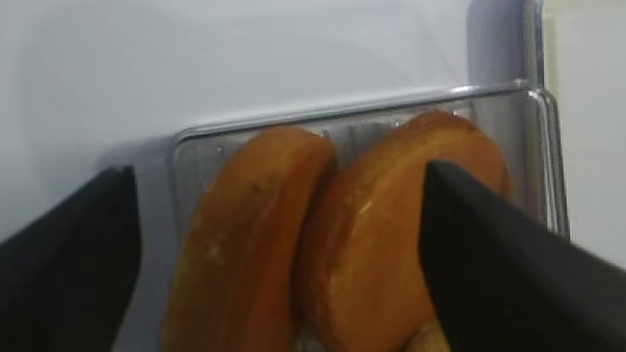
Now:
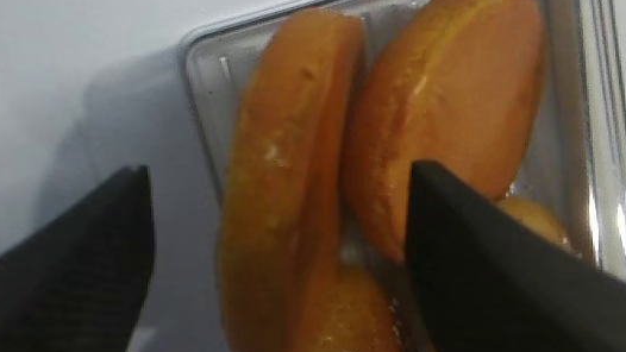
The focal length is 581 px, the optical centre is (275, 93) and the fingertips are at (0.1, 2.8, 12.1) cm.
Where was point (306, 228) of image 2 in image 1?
[235, 321]
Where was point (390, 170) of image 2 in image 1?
[333, 278]
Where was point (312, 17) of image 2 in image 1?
[276, 137]
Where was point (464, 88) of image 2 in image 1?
[413, 212]
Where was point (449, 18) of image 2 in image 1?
[400, 151]
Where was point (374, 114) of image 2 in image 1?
[324, 225]
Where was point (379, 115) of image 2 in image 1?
[328, 227]
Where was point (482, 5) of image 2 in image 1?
[435, 143]
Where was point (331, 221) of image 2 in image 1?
[275, 318]
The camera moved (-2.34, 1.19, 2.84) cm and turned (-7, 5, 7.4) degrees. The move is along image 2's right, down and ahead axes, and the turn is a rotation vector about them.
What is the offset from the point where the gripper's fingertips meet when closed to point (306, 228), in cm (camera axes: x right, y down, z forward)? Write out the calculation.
Match in image 1: (235, 321)
Lens distortion: small
Without the rotation = (235, 321) rotated by (7, -5, -7.4) degrees = (211, 250)
Shift in x = 211 - 306 = -95 px
Pixels from centre = 211 - 275 = -64 px
Depth = (focal length * move right - pixels from centre * move ahead) / shift = (581 * (-2.34) - (-64) * 2.84) / (-95) = (-1359.54 - (-181.76)) / (-95) = -1177.78 / (-95) = 12.4 cm
Right of the camera = (x - centre x) * depth / focal length = (306 - 275) * 12.4 / 581 = 0.7 cm
Down from the camera = (y - centre y) * depth / focal length = (228 - 93) * 12.4 / 581 = 2.9 cm
From the fingertips = (right, down, depth) - fingertips = (0.7, 2.9, 12.4) - (0.1, 2.8, 12.1) = (0.6, 0.1, 0.3) cm
Between the fingers? yes
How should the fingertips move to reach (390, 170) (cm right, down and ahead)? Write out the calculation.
Match in image 1: (333, 278)
Lens distortion: small
Without the rotation = (333, 278) rotated by (7, -5, -7.4) degrees = (299, 196)
Shift in x = 299 - 390 = -91 px
Pixels from centre = 299 - 275 = 24 px
Depth = (focal length * move right - pixels from centre * move ahead) / shift = (581 * (-2.34) - 24 * 2.84) / (-91) = (-1359.54 - 68.16) / (-91) = -1427.7 / (-91) = 15.7 cm
Right of the camera = (x - centre x) * depth / focal length = (390 - 275) * 15.7 / 581 = 3.1 cm
Down from the camera = (y - centre y) * depth / focal length = (170 - 93) * 15.7 / 581 = 2.1 cm
From the fingertips = (right, down, depth) - fingertips = (3.1, 2.1, 15.7) - (0.1, 2.8, 12.1) = (3.0, -0.7, 3.6) cm
Between the fingers? no
